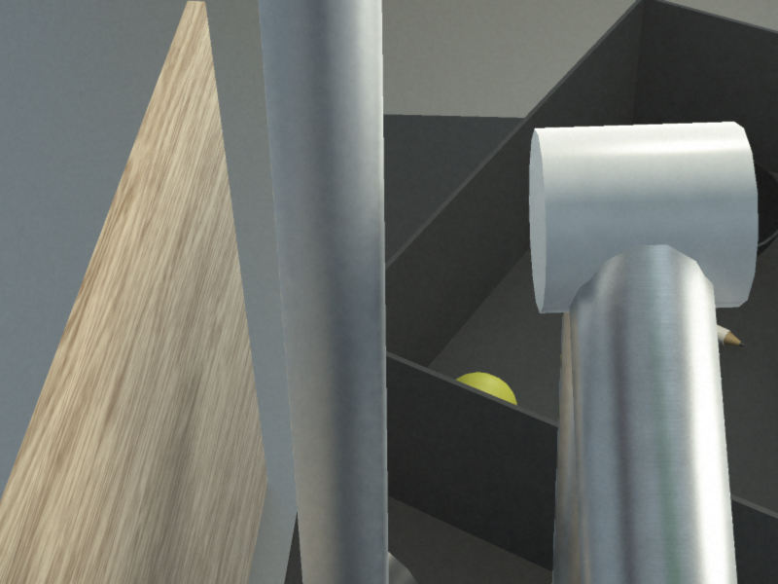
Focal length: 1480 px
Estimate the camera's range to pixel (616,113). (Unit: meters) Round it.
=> 1.6
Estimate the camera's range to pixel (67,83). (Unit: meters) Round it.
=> 3.0
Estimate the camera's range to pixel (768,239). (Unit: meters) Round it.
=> 1.4
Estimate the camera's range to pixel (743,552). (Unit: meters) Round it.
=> 1.1
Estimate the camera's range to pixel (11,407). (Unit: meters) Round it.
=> 2.3
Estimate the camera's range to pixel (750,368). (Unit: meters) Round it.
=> 1.4
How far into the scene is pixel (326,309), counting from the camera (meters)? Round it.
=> 0.8
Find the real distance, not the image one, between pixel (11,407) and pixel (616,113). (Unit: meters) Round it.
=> 1.2
